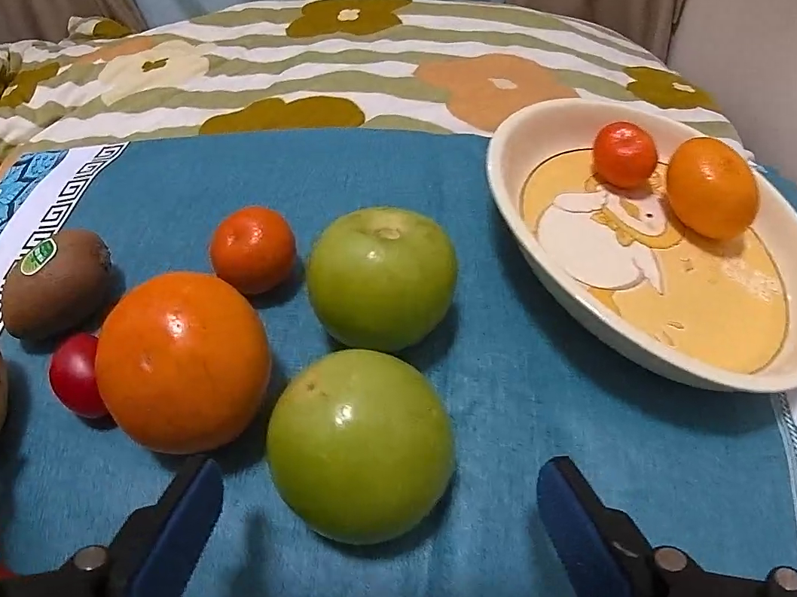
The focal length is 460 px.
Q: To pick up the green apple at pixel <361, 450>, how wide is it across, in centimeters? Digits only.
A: 5.1
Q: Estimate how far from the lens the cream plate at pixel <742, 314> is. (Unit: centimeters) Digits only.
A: 17.5
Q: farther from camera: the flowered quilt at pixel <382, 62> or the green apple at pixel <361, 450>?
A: flowered quilt
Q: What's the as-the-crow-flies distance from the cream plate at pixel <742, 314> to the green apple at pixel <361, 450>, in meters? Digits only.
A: 0.199
